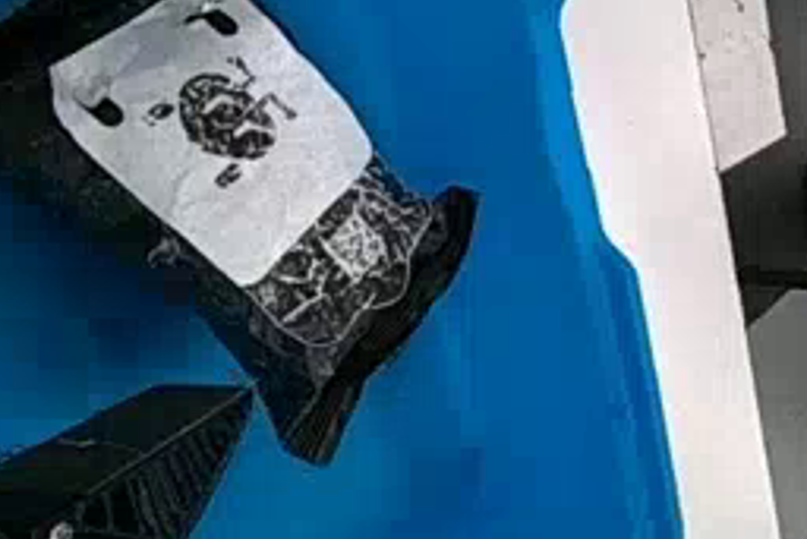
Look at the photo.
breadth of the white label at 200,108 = 62 mm.
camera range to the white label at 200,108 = 159 mm.
